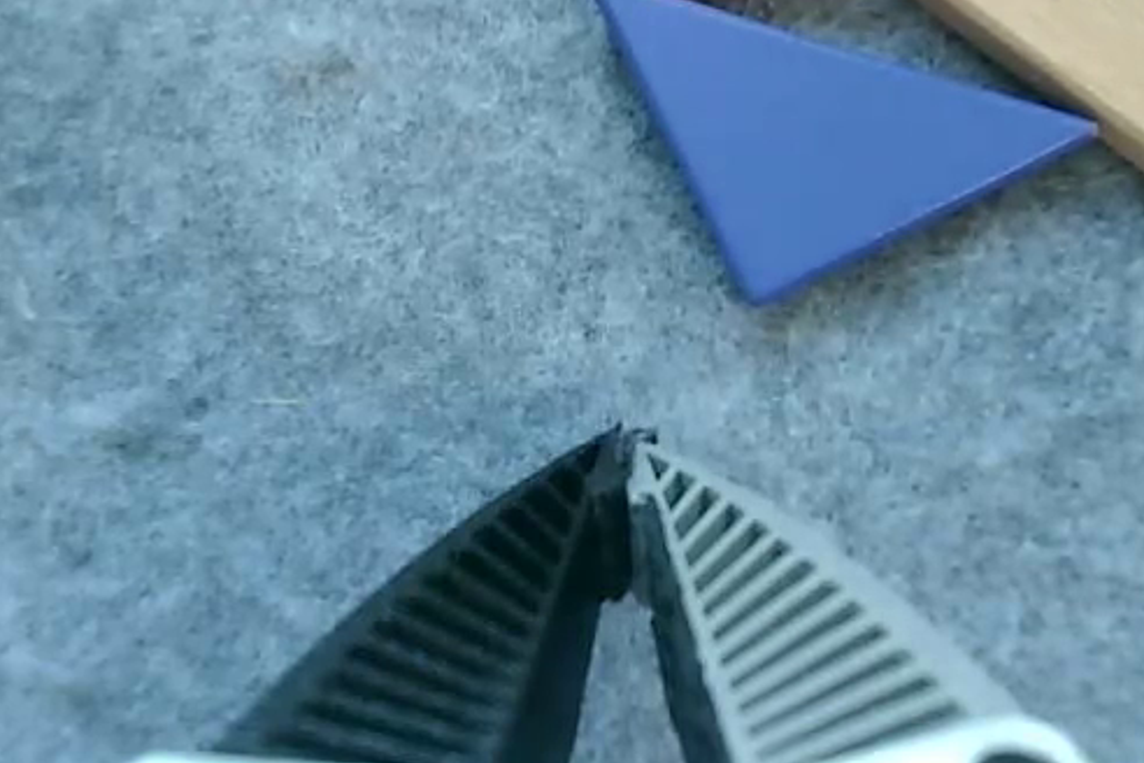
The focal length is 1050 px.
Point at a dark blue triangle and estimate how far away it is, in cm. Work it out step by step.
Position in the image: (840, 143)
Opposite edges: (771, 300), (845, 50)
Size in the image = sqrt((845 - 771)^2 + (300 - 50)^2) = 261 px
Physical size ≈ 3.1 cm
Distance = focal length * physical size / size in the image = 1050 * 3.1 / 261 = 12.5 cm
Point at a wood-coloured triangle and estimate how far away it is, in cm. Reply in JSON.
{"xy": [1084, 26], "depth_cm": 12.5}
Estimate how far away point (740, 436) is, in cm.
13.3
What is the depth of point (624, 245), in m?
0.137
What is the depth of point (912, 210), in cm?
12.4
